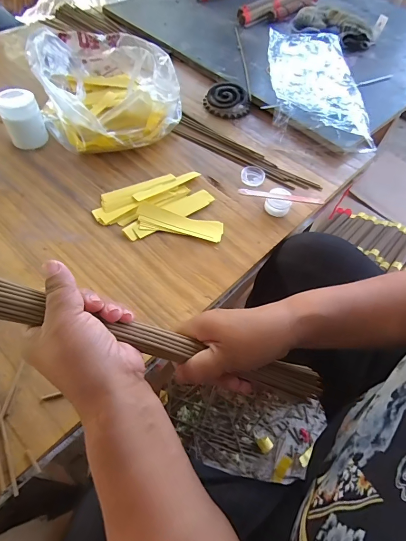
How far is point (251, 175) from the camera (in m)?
0.51
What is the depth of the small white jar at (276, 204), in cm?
47.4
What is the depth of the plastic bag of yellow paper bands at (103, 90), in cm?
52.9
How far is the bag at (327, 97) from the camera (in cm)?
63.4
